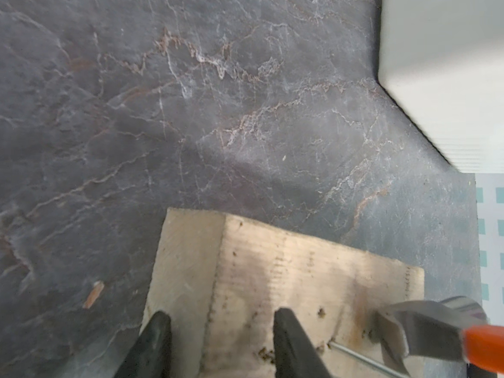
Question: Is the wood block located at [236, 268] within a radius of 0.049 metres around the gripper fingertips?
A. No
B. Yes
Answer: B

